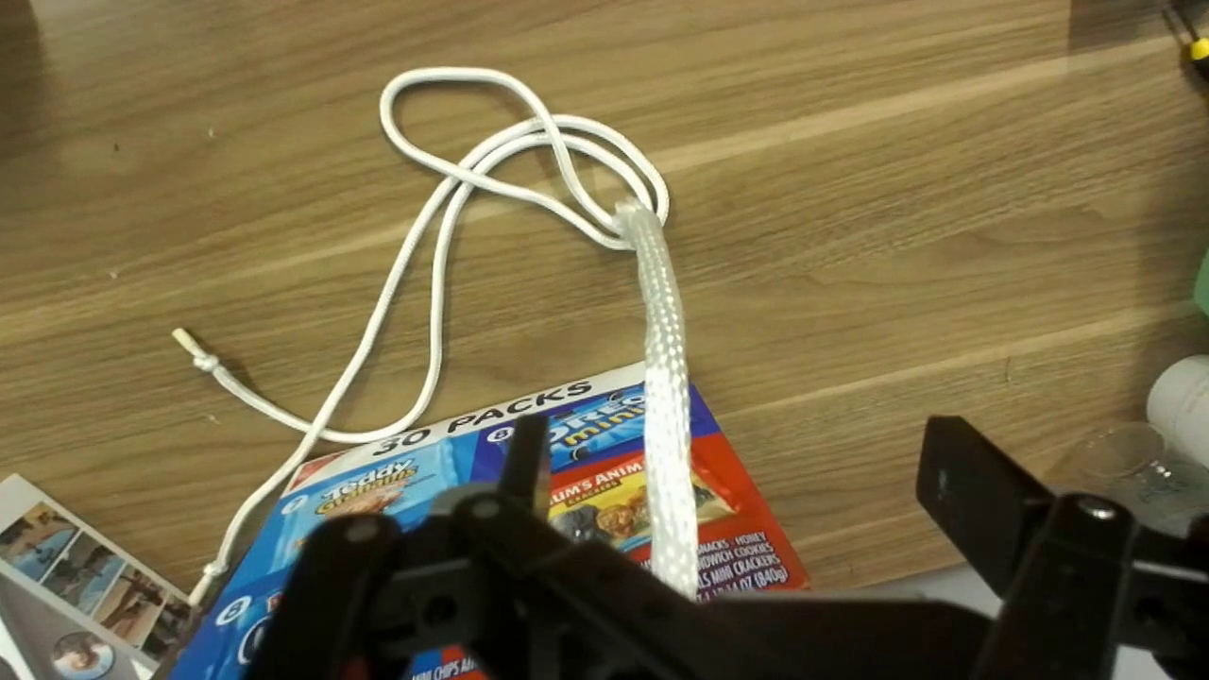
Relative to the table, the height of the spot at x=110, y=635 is 0.048 m.
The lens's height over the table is 0.382 m.
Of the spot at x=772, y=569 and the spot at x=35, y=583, the spot at x=772, y=569 is higher.
